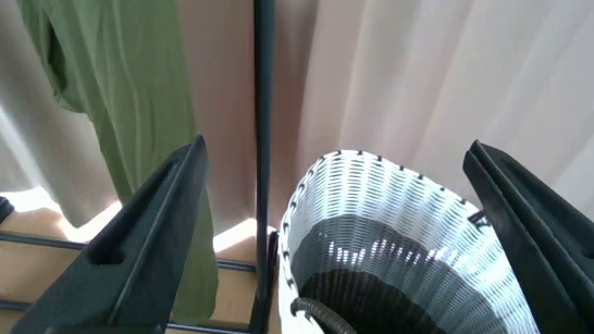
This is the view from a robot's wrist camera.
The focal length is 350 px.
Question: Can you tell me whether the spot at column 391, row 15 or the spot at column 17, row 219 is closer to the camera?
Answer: the spot at column 391, row 15

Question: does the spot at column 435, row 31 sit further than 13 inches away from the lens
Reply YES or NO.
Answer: YES

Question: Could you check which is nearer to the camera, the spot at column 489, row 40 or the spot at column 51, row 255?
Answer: the spot at column 489, row 40

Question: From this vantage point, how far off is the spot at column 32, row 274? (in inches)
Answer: about 32.0 inches

